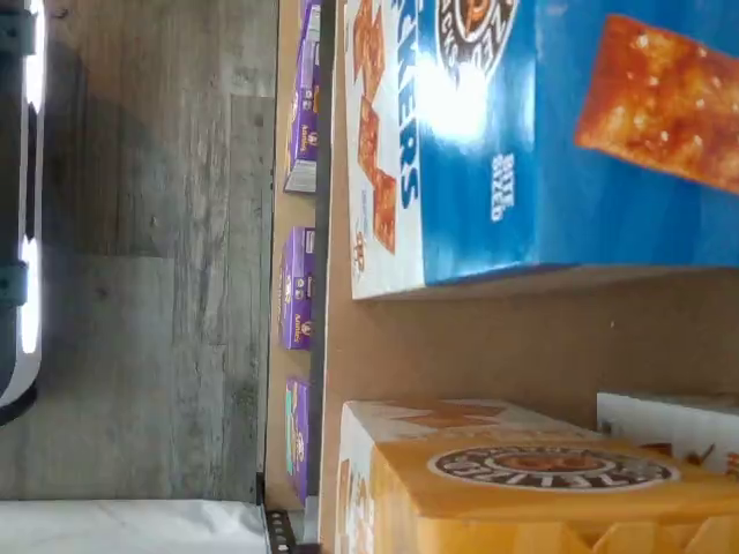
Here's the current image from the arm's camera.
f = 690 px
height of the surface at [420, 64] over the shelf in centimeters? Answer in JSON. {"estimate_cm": 14}
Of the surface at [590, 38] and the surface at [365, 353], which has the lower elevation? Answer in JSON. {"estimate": "surface at [365, 353]"}
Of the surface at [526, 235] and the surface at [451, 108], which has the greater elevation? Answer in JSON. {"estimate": "surface at [526, 235]"}
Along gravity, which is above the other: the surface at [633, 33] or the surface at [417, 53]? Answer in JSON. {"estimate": "surface at [633, 33]"}
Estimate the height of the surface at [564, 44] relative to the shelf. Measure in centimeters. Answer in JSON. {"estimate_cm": 21}
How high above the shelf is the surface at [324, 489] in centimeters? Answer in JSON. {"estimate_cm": 0}
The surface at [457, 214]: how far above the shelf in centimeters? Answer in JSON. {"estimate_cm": 17}
